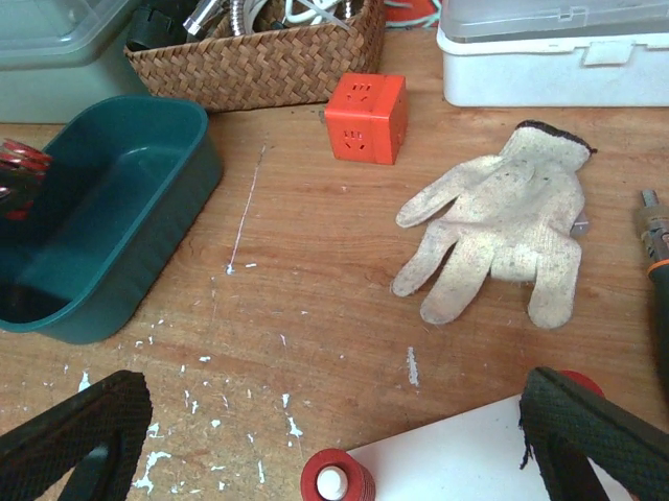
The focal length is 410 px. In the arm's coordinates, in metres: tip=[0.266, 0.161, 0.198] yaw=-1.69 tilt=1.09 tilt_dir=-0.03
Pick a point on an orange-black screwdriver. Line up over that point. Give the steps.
Orange-black screwdriver: pixel (653, 214)
Going straight down, the gripper lands at: (386, 472)
Error right in the image ≈ 0.202 m
Error up in the image ≈ 0.160 m
Image right, in the arm's axes = (cos(yaw), sin(yaw)) = (cos(-1.69), sin(-1.69)) = (-0.119, -0.993)
Image up, in the arm's axes = (-sin(yaw), cos(yaw)) = (0.993, -0.119)
Move = error right × image right + error up × image up = 0.202 × (-0.119, -0.993) + 0.160 × (0.993, -0.119) = (0.135, -0.220) m
Goal = tip + move = (0.266, 0.161) + (0.135, -0.220) = (0.401, -0.059) m
Length of the move = √(0.135² + (-0.220)²) = 0.258 m
Lined up before moving (within 0.02 m)? 0.258 ≥ 0.02, so no
